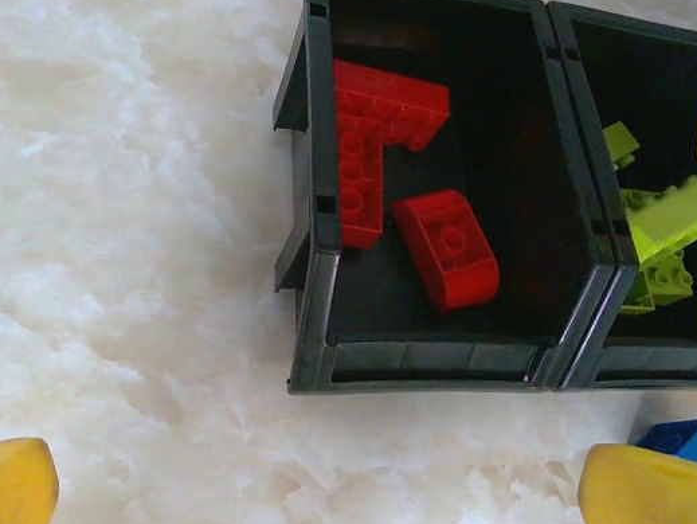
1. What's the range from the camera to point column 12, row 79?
249mm
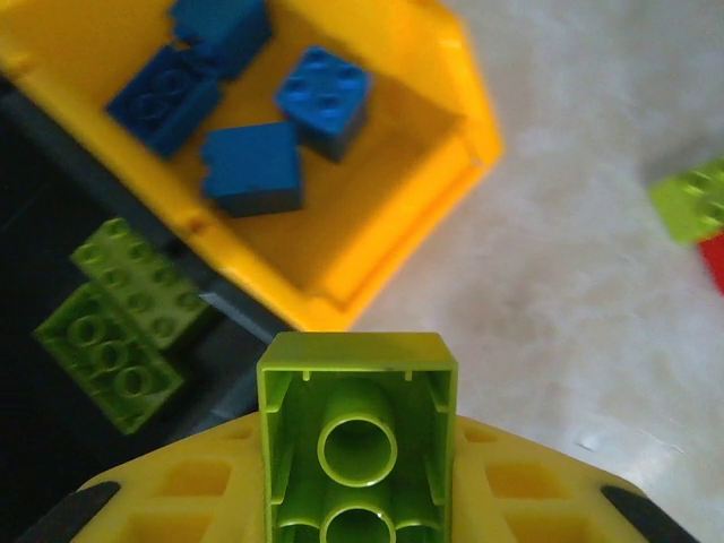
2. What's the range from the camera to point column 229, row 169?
197mm
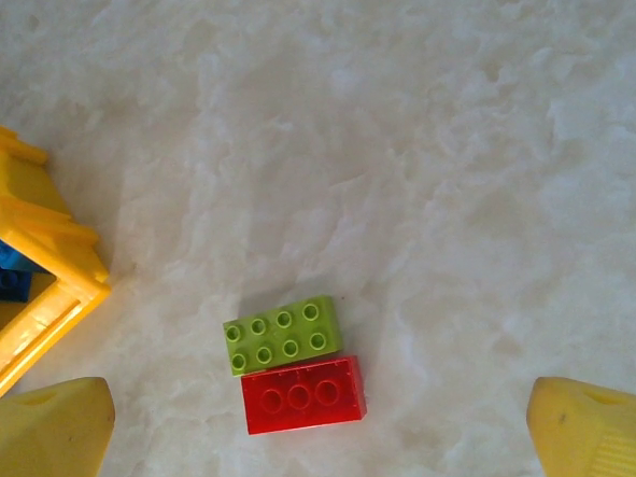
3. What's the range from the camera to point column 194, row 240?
287mm
